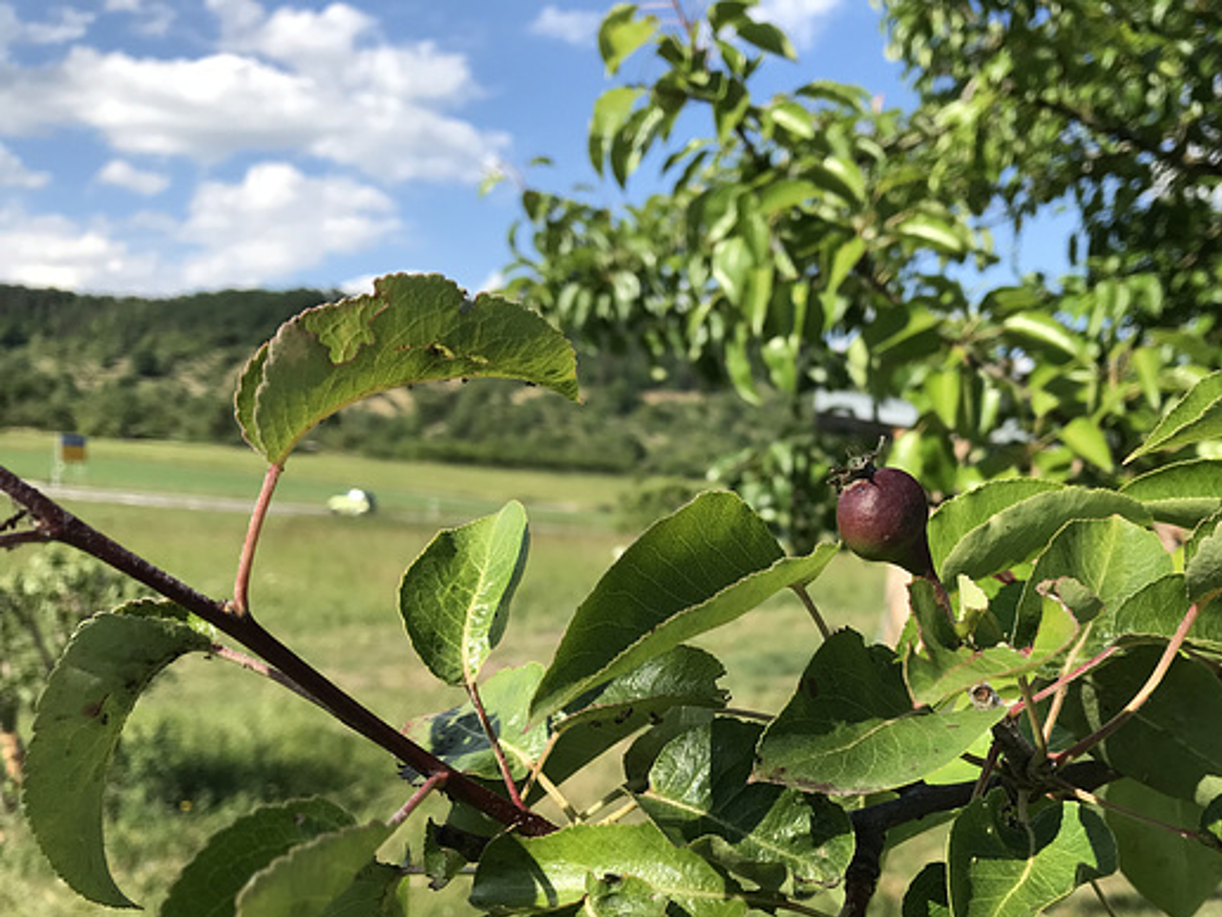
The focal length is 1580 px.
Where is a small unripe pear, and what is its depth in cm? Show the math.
Location: (884, 517)
Edge pixels: (851, 465), (931, 576)
Size in pixels = √((931 − 851)² + (576 − 465)²) = 137 px
True size ≈ 2.5 cm
Depth = focal length × true size ÷ size in pixels = 1580 × 2.5 ÷ 137 = 28.8 cm
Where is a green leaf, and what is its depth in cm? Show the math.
Location: (391, 354)
Edge pixels: (238, 387), (550, 325)
Size in pixels = √((550 − 238)² + (387 − 325)²) = 318 px
True size ≈ 5.5 cm
Depth = focal length × true size ÷ size in pixels = 1580 × 5.5 ÷ 318 = 27.3 cm
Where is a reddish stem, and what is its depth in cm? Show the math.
Location: (254, 539)
Edge pixels: (235, 610), (273, 463)
Size in pixels = √((273 − 235)² + (610 − 463)²) = 152 px
True size ≈ 2.6 cm
Depth = focal length × true size ÷ size in pixels = 1580 × 2.6 ÷ 152 = 27.0 cm
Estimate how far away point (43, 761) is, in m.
0.275
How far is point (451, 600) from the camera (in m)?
0.340
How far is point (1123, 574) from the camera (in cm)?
30.2
